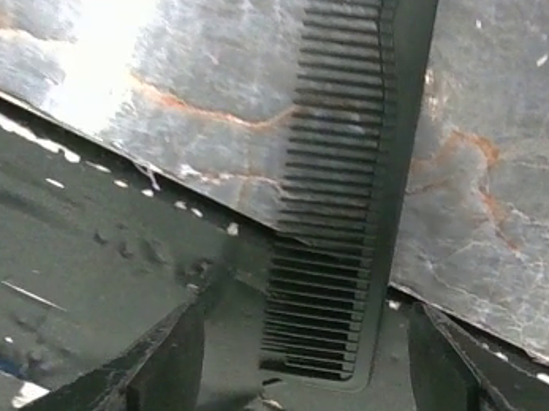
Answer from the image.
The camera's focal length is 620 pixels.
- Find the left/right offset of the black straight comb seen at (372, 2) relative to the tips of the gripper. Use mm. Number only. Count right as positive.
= 15
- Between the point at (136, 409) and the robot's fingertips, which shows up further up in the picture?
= the robot's fingertips
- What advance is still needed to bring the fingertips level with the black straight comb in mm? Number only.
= 43
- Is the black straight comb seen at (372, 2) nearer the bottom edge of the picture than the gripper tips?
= no
